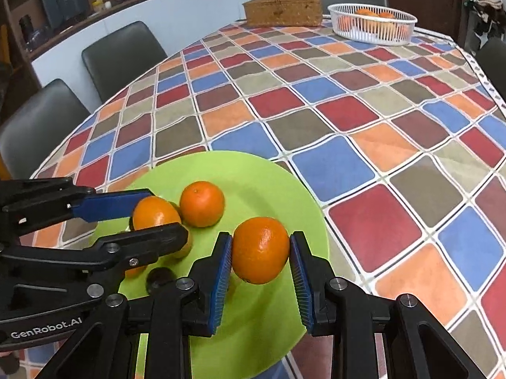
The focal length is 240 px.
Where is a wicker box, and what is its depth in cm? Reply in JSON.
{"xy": [284, 11], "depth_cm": 64.5}
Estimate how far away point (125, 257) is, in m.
0.093
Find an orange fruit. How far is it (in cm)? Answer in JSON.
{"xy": [260, 248], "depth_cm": 10.9}
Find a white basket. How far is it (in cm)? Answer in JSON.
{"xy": [349, 25], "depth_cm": 51.9}
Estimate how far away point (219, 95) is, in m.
0.384
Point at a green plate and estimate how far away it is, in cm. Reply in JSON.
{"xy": [260, 328], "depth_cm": 13.5}
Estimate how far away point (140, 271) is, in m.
0.177
